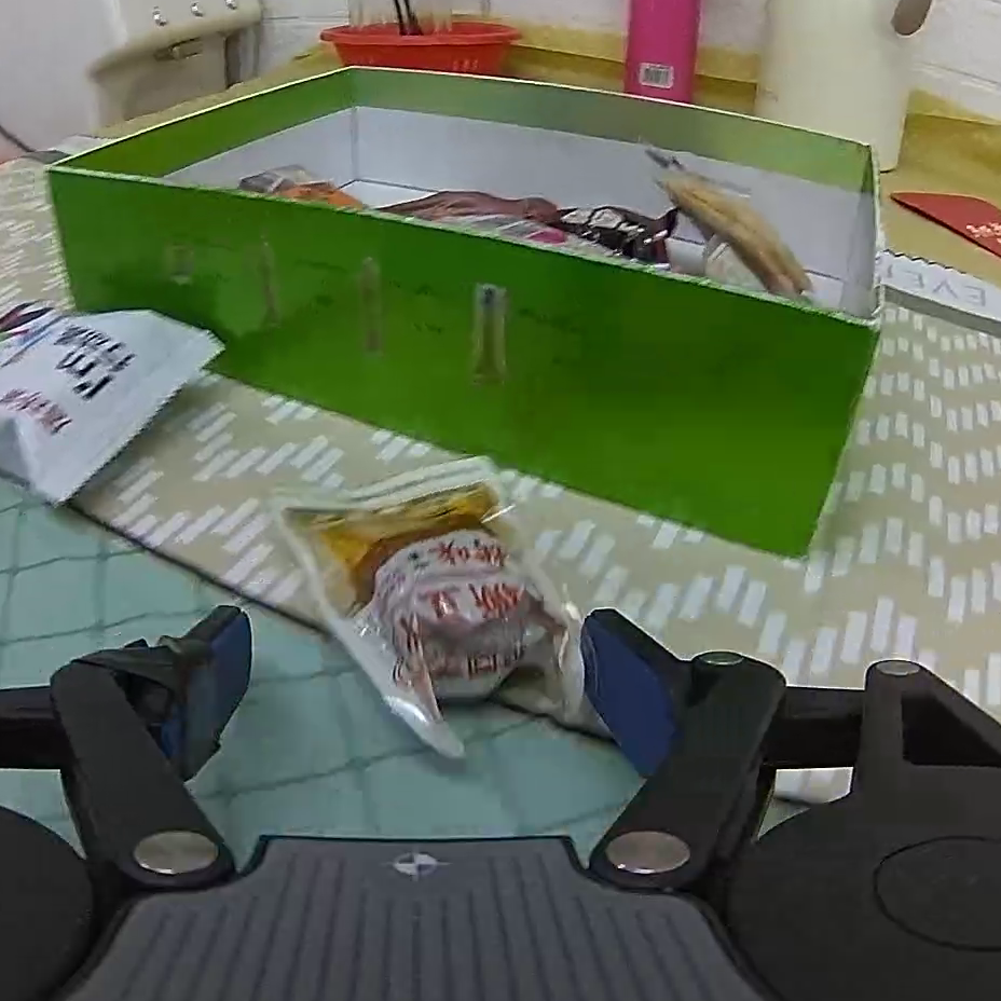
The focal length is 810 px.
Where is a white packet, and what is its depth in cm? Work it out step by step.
Pixel: (423, 575)
Opposite edges: (349, 652), (537, 565)
Size in pixels = √((537 - 349)² + (652 - 565)²) = 207 px
Physical size ≈ 4.1 cm
Distance from the camera = focal length · physical size / size in pixels = 810 · 4.1 / 207 = 16.0 cm
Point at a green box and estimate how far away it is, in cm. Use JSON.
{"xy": [704, 405], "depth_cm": 18.4}
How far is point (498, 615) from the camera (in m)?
0.14
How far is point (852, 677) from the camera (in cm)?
16.0
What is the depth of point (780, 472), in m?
0.18
